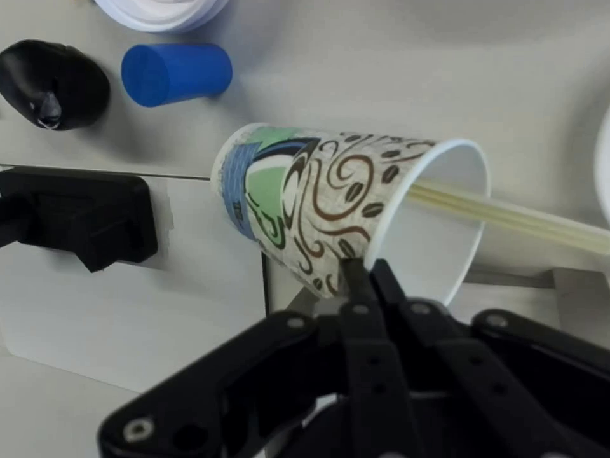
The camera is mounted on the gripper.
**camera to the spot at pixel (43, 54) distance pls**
Roughly 0.267 m.

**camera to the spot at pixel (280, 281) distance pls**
Roughly 0.317 m.

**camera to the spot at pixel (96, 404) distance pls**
Roughly 0.398 m.

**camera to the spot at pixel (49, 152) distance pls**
Roughly 0.347 m.

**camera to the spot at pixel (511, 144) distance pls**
Roughly 0.236 m.

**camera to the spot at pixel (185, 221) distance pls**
Roughly 0.321 m.

